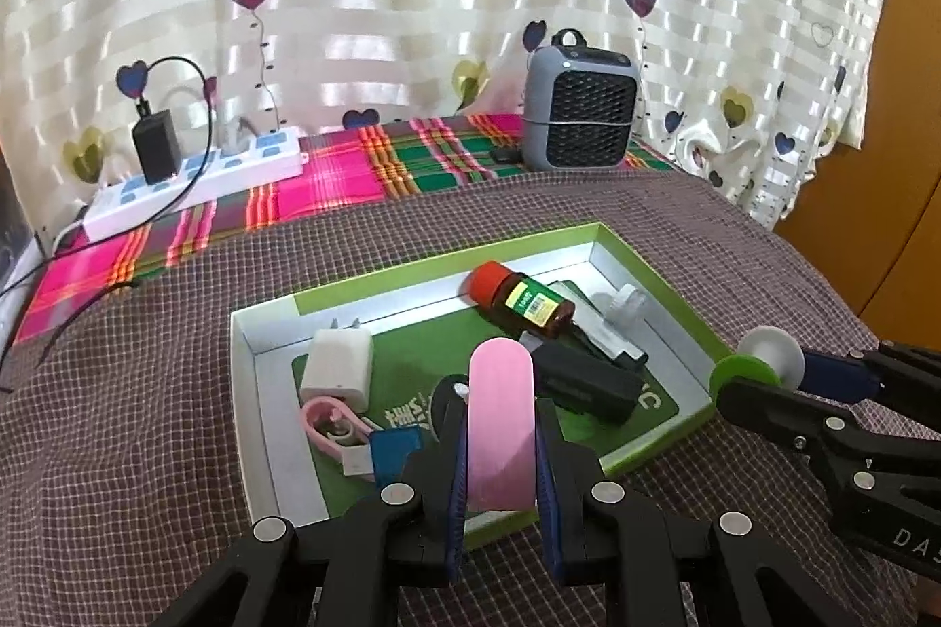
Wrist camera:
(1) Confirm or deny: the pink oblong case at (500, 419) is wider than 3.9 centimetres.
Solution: No
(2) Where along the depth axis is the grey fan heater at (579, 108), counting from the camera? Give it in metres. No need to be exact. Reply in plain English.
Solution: The grey fan heater at (579, 108) sits 0.35 metres from the camera.
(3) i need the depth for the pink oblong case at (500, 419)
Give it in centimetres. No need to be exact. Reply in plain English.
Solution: Measured from the camera, the pink oblong case at (500, 419) is 10 centimetres away.
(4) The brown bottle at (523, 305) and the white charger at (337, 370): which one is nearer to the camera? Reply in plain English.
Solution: Of the brown bottle at (523, 305) and the white charger at (337, 370), the shallower in depth is the white charger.
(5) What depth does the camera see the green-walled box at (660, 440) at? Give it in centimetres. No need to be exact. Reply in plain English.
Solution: The green-walled box at (660, 440) has a depth from the camera of 17 centimetres.
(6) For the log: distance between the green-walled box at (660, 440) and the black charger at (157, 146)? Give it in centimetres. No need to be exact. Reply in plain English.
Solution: The estimated distance from the black charger at (157, 146) to the green-walled box at (660, 440) is 46 centimetres.
